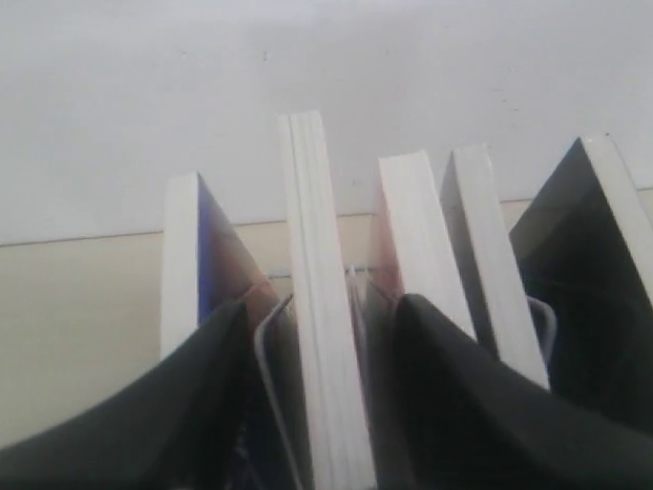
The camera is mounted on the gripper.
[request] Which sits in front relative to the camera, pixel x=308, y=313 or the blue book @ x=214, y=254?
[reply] The nearer one is pixel x=308, y=313.
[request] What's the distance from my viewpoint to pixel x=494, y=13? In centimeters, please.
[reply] Maybe 23.5 cm.
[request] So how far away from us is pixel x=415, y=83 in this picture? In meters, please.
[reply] Roughly 0.273 m.
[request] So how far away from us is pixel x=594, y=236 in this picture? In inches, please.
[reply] It's roughly 6.7 in from the lens.
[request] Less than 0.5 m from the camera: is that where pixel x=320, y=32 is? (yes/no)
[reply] Yes.
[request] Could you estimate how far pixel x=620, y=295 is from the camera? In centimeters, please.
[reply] 16.1 cm, roughly.
